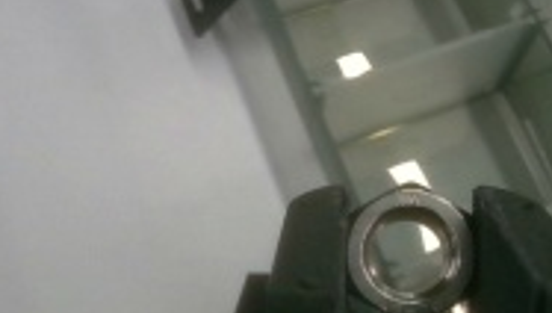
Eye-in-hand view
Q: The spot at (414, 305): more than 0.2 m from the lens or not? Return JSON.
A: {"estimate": false}
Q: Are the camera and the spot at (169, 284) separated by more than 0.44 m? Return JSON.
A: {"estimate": false}
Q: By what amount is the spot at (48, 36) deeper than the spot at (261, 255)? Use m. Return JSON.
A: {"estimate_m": 0.029}
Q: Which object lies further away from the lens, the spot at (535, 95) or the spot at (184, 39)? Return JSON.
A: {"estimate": "spot at (184, 39)"}
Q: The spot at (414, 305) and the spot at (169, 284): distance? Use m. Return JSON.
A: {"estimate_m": 0.113}
